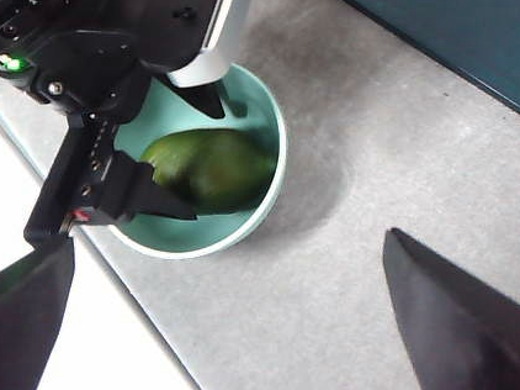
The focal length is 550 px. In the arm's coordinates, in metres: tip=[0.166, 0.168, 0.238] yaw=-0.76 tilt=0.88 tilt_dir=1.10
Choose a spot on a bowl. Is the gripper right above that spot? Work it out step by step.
Bowl: at (184, 246)
Where the gripper would land: (355, 332)
Gap right in the picture: about -0.087 m
Gap up in the picture: about 0.043 m
Picture right, in the arm's axes = (cos(yaw), sin(yaw)) = (cos(-0.76), sin(-0.76)) = (0.725, -0.689)
Picture up, in the arm's axes = (-sin(yaw), cos(yaw)) = (0.689, 0.725)
Move = gap right * picture right + gap up * picture up = -0.087 * (0.725, -0.689) + 0.043 * (0.689, 0.725) = (-0.033, 0.091) m
New position = tip + move = (0.166, 0.168) + (-0.033, 0.091) = (0.133, 0.259) m
Length of the move = sqrt((-0.033)^2 + 0.091^2) = 0.097 m
Lined up (within 0.02 m)? 0.097 >= 0.02, so no
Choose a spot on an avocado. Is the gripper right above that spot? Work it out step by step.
Avocado: at (213, 167)
Where the gripper would land: (355, 332)
Gap right in the picture: about -0.063 m
Gap up in the picture: about 0.082 m
Picture right, in the arm's axes = (cos(yaw), sin(yaw)) = (cos(-0.76), sin(-0.76)) = (0.725, -0.689)
Picture up, in the arm's axes = (-sin(yaw), cos(yaw)) = (0.689, 0.725)
Move = gap right * picture right + gap up * picture up = -0.063 * (0.725, -0.689) + 0.082 * (0.689, 0.725) = (0.011, 0.103) m
New position = tip + move = (0.166, 0.168) + (0.011, 0.103) = (0.177, 0.271) m
Length of the move = sqrt(0.011^2 + 0.103^2) = 0.104 m
Lined up (within 0.02 m)? 0.104 >= 0.02, so no
